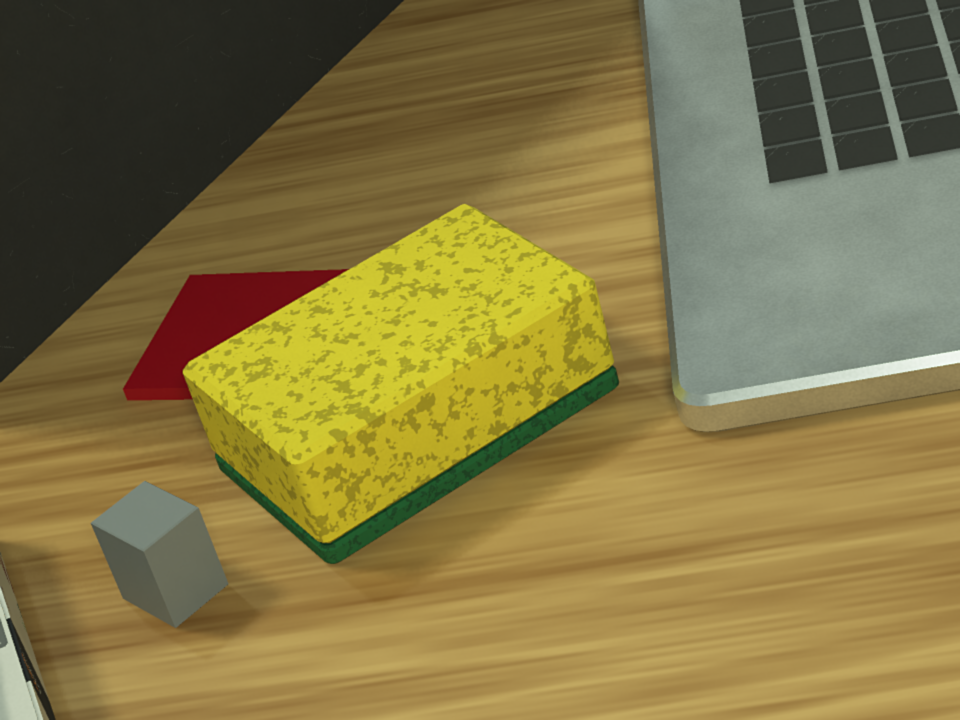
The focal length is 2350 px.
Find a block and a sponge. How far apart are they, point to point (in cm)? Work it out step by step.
Block: pixel (160, 553), depth: about 55.5 cm
Sponge: pixel (402, 379), depth: about 56.6 cm
Offset in the image plane: about 7.0 cm
Depth offset = 56.6 - 55.5 = 1.1 cm
Straight-line distance = sqrt(offset in the image plane^2 + depth offset^2) = sqrt(7.0^2 + 1.1^2) = 7.1 cm
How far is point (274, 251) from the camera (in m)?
0.693
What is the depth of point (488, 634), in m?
0.539
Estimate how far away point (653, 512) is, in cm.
56.0
